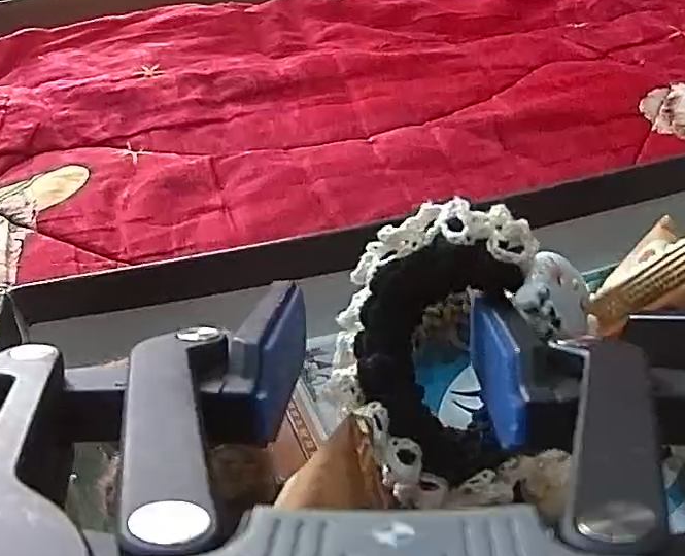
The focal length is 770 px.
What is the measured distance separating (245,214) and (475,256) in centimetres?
19.4

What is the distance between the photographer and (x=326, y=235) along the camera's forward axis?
24.2 cm

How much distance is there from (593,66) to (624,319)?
0.28 meters

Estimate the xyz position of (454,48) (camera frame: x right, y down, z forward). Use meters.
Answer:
(0.069, -0.140, 0.454)

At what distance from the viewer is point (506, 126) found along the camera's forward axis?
36.7cm

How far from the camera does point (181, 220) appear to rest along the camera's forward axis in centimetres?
32.6

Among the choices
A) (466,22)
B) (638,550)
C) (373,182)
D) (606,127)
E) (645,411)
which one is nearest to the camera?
(638,550)

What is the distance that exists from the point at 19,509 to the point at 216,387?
0.148ft

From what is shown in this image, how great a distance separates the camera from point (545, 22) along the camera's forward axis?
488 millimetres

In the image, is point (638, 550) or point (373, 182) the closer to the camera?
point (638, 550)

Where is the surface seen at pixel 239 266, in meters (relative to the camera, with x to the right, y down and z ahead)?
(-0.032, -0.003, 0.239)

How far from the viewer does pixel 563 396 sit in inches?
4.08

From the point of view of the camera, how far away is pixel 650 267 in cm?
19.4

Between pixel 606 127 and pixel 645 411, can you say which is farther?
pixel 606 127

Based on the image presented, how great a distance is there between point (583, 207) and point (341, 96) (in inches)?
7.35

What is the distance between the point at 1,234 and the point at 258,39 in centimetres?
23.1

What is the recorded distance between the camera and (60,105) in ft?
1.37

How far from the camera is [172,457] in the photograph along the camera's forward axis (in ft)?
0.26

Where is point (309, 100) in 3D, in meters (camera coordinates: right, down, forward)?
(-0.018, -0.096, 0.408)

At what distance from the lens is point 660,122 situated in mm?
369

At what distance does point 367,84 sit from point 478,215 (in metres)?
0.28

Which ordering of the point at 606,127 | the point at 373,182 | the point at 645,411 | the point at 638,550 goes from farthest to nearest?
the point at 606,127
the point at 373,182
the point at 645,411
the point at 638,550

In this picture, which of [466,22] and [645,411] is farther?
[466,22]
